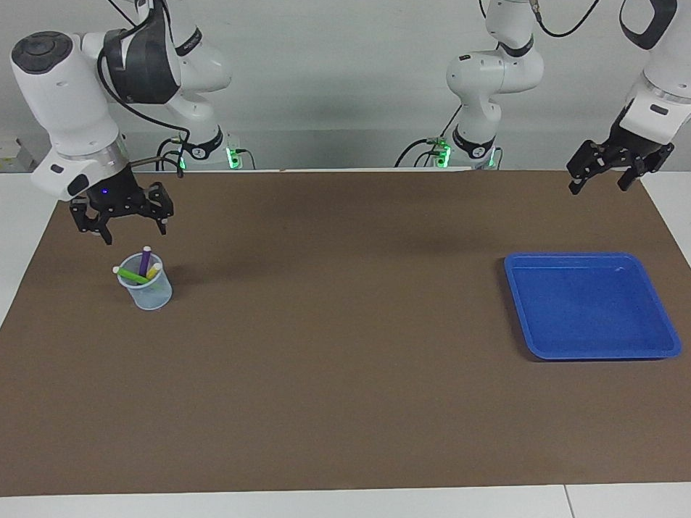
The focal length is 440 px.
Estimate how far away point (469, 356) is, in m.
0.94
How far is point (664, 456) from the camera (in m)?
0.83
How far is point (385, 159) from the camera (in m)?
2.03
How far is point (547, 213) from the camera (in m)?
1.17
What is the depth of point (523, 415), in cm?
86.5
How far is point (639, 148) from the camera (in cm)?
64.7
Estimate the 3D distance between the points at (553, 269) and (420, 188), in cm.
39.6
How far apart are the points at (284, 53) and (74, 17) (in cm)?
69.7
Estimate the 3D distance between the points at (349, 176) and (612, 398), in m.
0.81
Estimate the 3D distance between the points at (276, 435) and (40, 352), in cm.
52.6
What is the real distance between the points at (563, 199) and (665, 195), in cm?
29.3
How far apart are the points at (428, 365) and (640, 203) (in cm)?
78.1
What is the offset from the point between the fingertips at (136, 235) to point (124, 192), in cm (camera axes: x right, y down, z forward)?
3.6, -6.0, -11.7
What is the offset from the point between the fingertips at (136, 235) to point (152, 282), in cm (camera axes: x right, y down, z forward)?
-3.3, 9.1, 14.3
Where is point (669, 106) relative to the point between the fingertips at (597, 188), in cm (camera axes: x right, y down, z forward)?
-1.6, -7.6, -19.2
